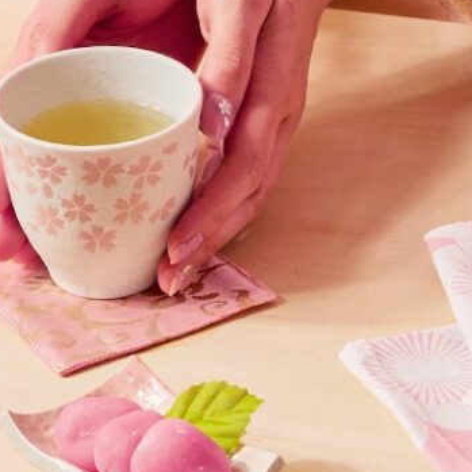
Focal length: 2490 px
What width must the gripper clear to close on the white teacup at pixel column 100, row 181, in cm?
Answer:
7.8
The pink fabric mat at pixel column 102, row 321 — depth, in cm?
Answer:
102.3
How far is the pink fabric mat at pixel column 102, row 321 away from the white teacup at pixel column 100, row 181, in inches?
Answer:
2.7
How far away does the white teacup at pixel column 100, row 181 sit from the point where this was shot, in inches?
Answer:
39.0
